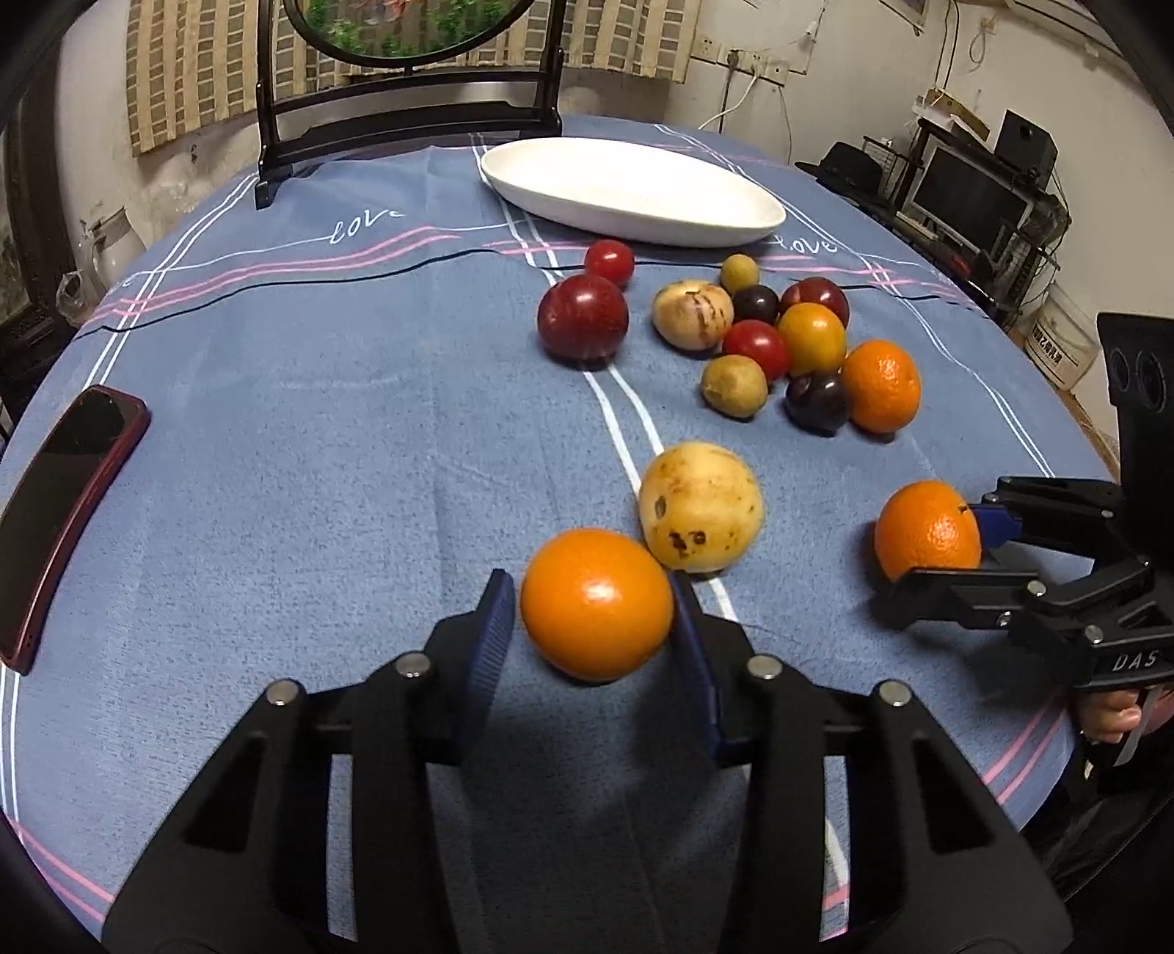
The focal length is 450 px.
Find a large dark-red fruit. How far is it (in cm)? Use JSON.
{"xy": [584, 318], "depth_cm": 17.1}
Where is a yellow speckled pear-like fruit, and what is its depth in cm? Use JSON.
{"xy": [701, 507], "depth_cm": 11.7}
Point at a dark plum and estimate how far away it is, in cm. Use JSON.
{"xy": [817, 402], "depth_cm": 17.2}
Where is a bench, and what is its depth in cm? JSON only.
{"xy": [294, 441], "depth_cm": 14.6}
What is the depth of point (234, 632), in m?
0.099
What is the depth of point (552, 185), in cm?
33.6
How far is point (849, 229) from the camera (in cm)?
40.2
